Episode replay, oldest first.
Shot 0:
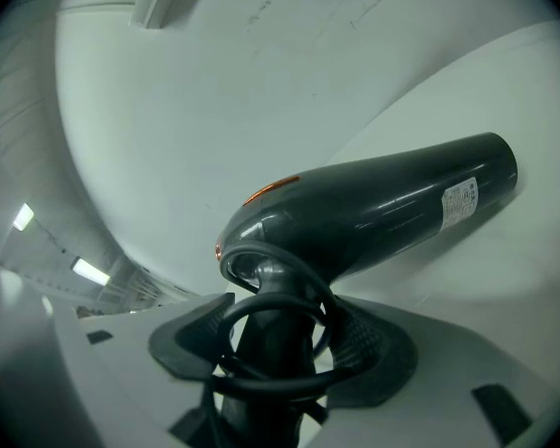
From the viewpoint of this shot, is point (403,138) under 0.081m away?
nope
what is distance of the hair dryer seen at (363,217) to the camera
0.092m
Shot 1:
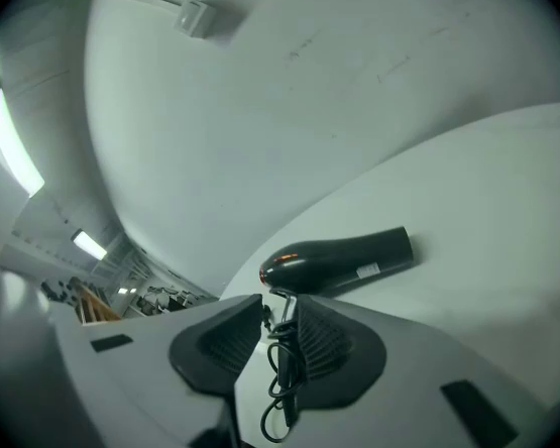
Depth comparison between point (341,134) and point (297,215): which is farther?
point (297,215)
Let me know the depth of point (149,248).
2.061m
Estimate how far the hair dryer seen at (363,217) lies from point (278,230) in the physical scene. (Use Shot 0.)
0.056m
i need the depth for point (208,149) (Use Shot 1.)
0.454m
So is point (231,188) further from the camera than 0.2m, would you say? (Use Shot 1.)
yep
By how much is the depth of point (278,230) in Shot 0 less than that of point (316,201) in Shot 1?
0.374m
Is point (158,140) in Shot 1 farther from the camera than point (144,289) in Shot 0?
nope
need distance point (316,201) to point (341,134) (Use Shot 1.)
0.212m
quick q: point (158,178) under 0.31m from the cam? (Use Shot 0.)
nope
